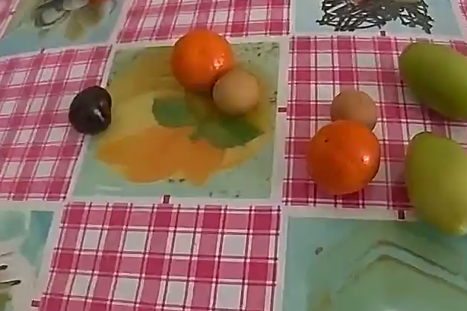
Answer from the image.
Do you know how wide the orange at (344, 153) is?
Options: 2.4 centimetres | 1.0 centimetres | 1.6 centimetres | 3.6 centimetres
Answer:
3.6 centimetres
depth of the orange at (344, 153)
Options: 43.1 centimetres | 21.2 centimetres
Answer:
21.2 centimetres
